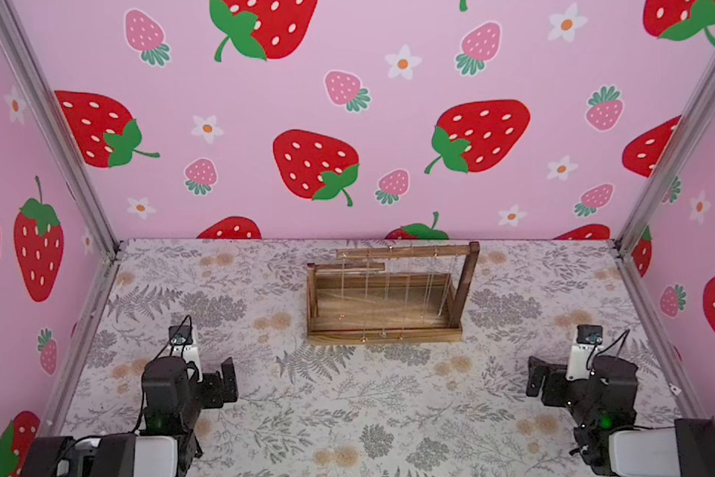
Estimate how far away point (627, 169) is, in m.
1.14
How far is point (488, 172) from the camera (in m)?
1.14
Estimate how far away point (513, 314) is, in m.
1.11
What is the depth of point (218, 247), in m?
1.24
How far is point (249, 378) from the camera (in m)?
1.02
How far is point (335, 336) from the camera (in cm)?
104.1
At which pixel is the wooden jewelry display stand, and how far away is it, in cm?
(370, 295), 115.4 cm
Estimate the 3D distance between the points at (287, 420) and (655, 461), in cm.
57.3
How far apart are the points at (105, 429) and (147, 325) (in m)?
0.23
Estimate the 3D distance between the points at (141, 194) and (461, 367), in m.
0.76
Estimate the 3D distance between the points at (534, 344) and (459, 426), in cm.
24.6
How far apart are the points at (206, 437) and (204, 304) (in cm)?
30.0
